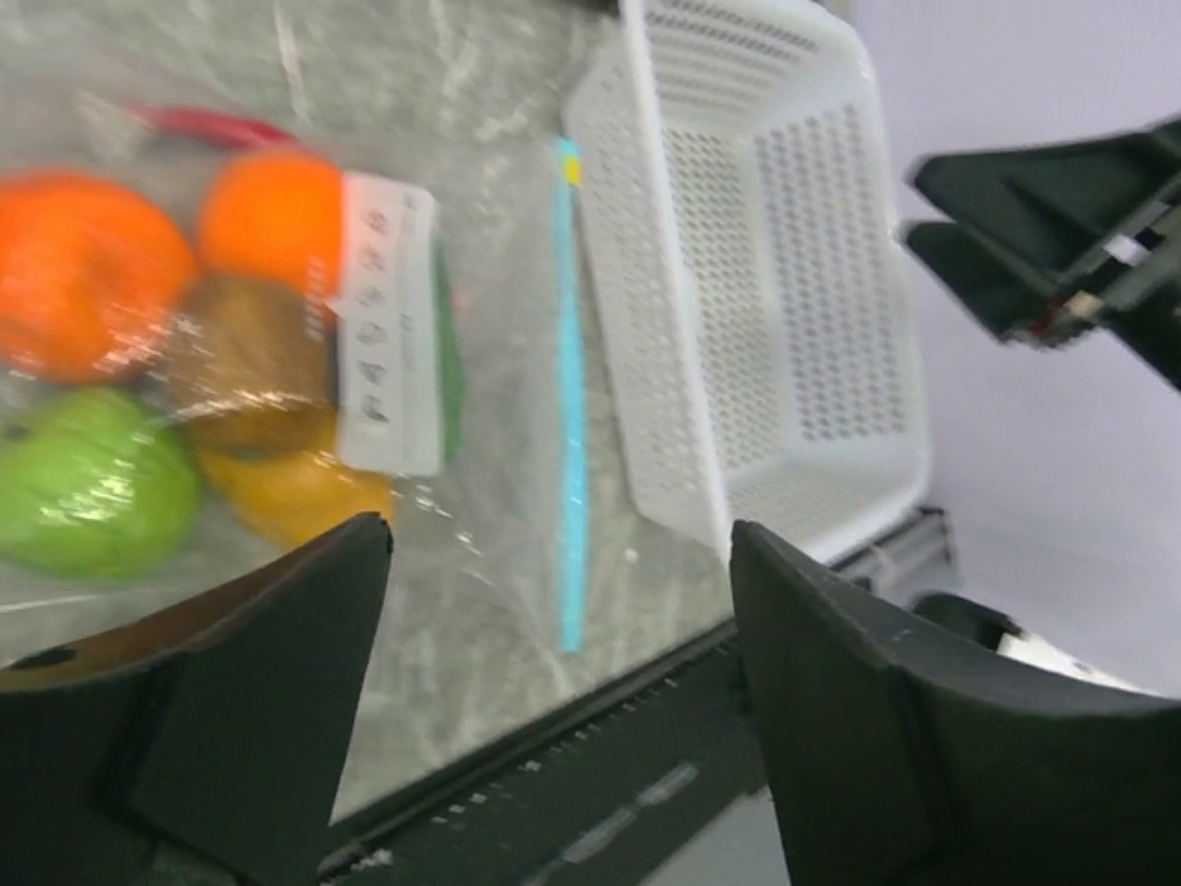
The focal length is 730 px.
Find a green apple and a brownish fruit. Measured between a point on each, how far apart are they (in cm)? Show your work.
Green apple: pixel (93, 486), depth: about 23.1 cm
Brownish fruit: pixel (250, 362), depth: about 24.9 cm
Difference across the image: about 6.0 cm
Depth difference = 24.9 - 23.1 = 1.8 cm
Distance = sqrt(difference across the image^2 + depth difference^2) = sqrt(6.0^2 + 1.8^2) = 6.3 cm
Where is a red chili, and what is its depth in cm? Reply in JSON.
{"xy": [203, 128], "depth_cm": 31.9}
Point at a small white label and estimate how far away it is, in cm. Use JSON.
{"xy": [388, 323], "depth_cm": 27.8}
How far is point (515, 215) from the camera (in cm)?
43.4
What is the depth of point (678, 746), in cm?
49.8
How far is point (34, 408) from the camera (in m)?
0.232
